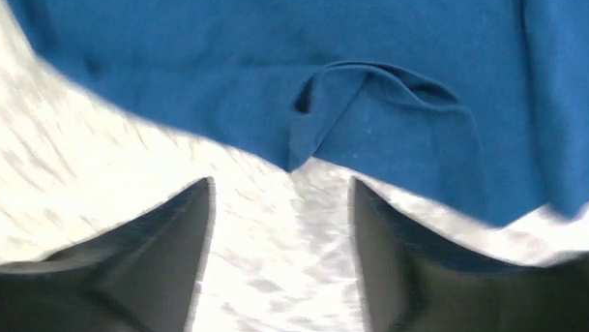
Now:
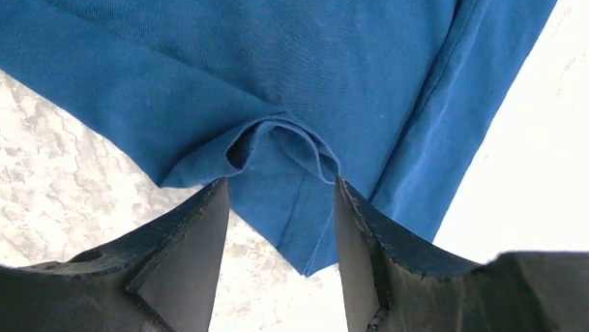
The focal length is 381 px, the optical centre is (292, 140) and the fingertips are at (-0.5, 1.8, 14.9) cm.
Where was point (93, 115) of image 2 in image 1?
[217, 132]
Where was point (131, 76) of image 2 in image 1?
[228, 93]
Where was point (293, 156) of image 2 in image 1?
[392, 99]
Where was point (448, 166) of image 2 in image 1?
out of view
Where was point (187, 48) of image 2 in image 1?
[260, 54]
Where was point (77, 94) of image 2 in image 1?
[199, 122]
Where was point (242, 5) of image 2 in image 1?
out of view
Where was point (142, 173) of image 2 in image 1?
[276, 167]
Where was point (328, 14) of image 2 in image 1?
out of view
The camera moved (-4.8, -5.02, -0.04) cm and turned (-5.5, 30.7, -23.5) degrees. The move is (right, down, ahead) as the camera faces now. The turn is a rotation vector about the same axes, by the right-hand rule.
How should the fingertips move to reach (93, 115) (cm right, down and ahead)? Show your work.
In image 1: (217, 132)
Lens distortion: small
Corrected for the turn = (217, 132) rotated by (5.5, -30.7, 23.5) degrees = (-21, -3)
Parallax in y = -3 - 115 = -118 px
Pixels from centre = -3 - 140 = -143 px
Depth = (focal length * move down - pixels from centre * move ahead) / parallax = (381 * (-5.02) - (-143) * (-0.04)) / (-118) = (-1912.62 - 5.72) / (-118) = -1918.34 / (-118) = 16.3 cm
Right of the camera = (x - centre x) * depth / focal length = (93 - 292) * 16.3 / 381 = -8.5 cm
Down from the camera = (y - centre y) * depth / focal length = (115 - 140) * 16.3 / 381 = -1.1 cm
From the fingertips = (right, down, depth) - fingertips = (-8.5, -1.1, 16.3) - (-0.5, 1.8, 14.9) = (-8.0, -2.9, 1.4) cm
Between the fingers? no
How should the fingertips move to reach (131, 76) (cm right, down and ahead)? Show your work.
In image 1: (228, 93)
Lens distortion: small
Corrected for the turn = (228, 93) rotated by (5.5, -30.7, 23.5) degrees = (17, -41)
Parallax in y = -41 - 76 = -117 px
Pixels from centre = -41 - 140 = -181 px
Depth = (focal length * move down - pixels from centre * move ahead) / parallax = (381 * (-5.02) - (-181) * (-0.04)) / (-117) = (-1912.62 - 7.24) / (-117) = -1919.86 / (-117) = 16.4 cm
Right of the camera = (x - centre x) * depth / focal length = (131 - 292) * 16.4 / 381 = -6.9 cm
Down from the camera = (y - centre y) * depth / focal length = (76 - 140) * 16.4 / 381 = -2.8 cm
From the fingertips = (right, down, depth) - fingertips = (-6.9, -2.8, 16.4) - (-0.5, 1.8, 14.9) = (-6.4, -4.6, 1.5) cm
Between the fingers? no
